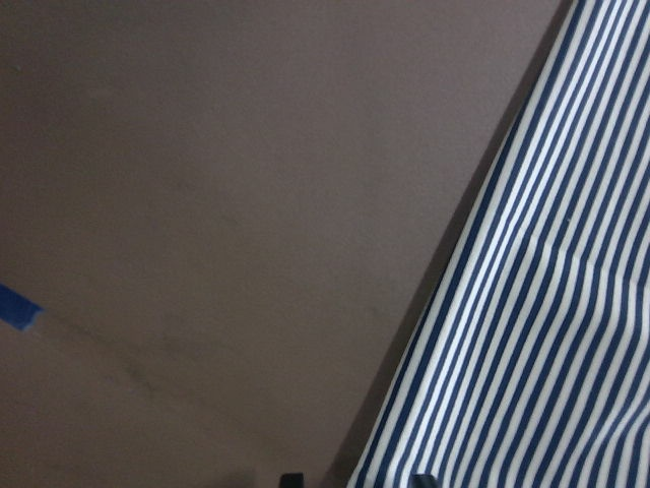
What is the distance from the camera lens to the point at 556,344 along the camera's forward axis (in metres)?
0.183

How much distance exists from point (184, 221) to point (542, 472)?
0.166 metres

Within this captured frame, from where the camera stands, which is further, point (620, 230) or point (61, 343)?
point (620, 230)

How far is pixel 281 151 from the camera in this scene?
176 mm

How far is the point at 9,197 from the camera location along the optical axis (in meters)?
0.163

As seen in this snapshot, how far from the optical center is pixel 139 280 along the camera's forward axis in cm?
16.7

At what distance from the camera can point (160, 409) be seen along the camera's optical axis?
16.7 cm

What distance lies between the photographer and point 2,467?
159mm

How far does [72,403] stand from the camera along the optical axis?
163mm

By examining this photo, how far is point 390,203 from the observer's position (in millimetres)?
180

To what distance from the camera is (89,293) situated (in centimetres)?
16.5

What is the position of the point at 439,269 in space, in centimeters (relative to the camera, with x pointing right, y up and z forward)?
(4.4, -0.9, 18.1)

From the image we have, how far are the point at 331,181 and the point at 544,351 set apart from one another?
105mm

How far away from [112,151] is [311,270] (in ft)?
0.271

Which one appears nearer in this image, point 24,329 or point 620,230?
point 24,329

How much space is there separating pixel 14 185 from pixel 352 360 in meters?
0.134

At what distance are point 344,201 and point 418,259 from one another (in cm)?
3.6

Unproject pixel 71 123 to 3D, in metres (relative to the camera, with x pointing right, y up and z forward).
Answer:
(-0.090, 0.043, 0.166)

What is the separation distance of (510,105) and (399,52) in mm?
49

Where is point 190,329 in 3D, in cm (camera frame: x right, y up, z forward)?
(-4.8, -3.0, 16.9)
